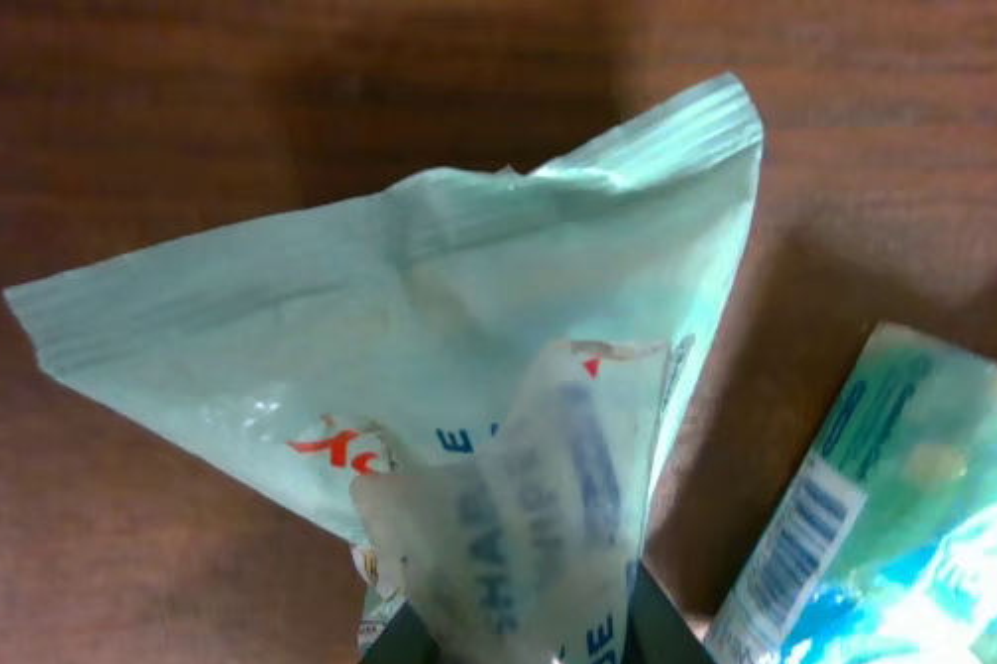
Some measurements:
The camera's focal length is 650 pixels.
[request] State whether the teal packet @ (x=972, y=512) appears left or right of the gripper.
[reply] Right.
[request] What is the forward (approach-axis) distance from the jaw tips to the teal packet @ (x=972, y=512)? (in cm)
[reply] 0.6 centimeters.
